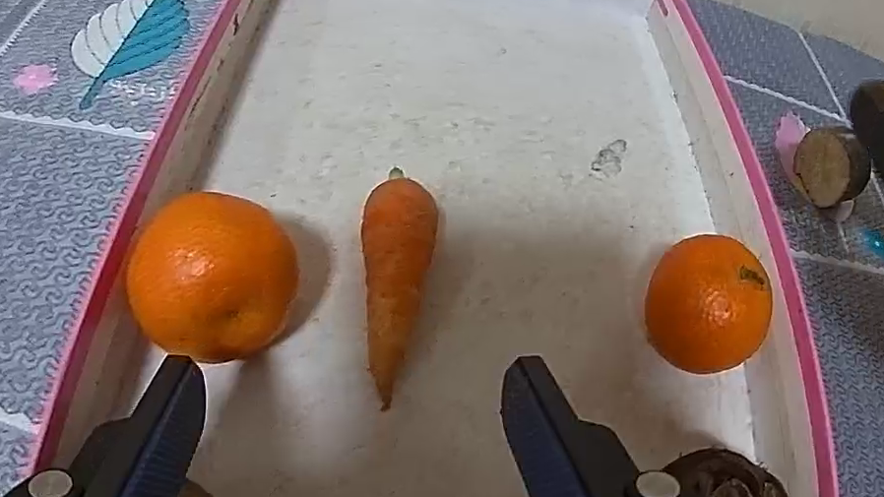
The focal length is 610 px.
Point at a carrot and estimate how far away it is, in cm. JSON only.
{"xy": [401, 212], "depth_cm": 15.9}
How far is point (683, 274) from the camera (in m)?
0.142
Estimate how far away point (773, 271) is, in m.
0.152
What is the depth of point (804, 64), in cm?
27.3
